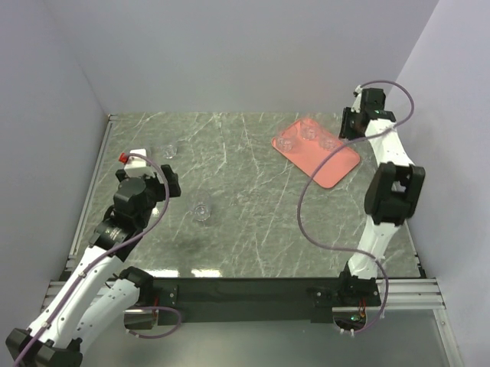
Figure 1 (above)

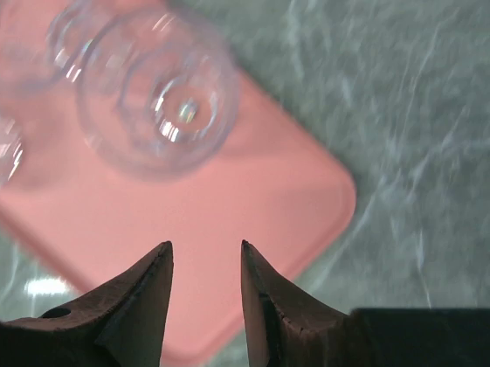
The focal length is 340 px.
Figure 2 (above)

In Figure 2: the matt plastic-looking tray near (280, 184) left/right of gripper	Right.
